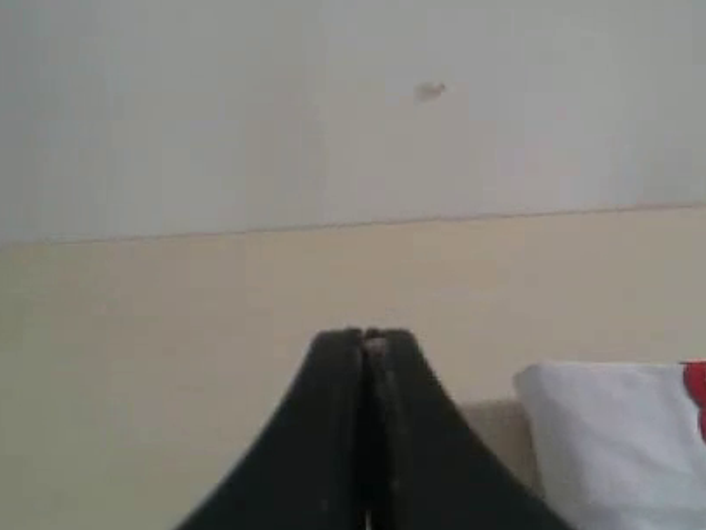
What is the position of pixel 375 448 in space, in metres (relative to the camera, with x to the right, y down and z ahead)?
(0.003, 0.020, 0.099)

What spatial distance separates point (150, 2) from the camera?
0.613 meters

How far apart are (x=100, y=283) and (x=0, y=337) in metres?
0.085

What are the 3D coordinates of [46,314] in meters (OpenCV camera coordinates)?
(-0.220, 0.035, 0.626)

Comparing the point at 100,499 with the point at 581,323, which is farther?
the point at 581,323

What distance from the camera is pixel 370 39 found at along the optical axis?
0.650m

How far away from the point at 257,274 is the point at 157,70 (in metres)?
0.175

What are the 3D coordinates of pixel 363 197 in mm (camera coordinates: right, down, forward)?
(9, -57, 729)

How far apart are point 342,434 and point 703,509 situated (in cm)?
37.1

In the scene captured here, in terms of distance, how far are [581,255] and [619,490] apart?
0.300 m

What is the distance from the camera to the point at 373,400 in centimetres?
9.8

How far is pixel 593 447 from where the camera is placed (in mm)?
448

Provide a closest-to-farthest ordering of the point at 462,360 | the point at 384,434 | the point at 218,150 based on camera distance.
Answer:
the point at 384,434 < the point at 462,360 < the point at 218,150

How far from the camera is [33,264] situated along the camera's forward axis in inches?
27.20

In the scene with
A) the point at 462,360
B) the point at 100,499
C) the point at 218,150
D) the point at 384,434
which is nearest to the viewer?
the point at 384,434

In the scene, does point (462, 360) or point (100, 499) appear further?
point (462, 360)

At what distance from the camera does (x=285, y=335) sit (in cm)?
60.1

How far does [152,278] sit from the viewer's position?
0.671m

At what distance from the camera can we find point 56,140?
2.179 feet

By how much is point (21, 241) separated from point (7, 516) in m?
0.303

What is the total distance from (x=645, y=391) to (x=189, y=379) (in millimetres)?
276

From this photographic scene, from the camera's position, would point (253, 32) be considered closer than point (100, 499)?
No

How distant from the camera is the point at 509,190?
0.742 m
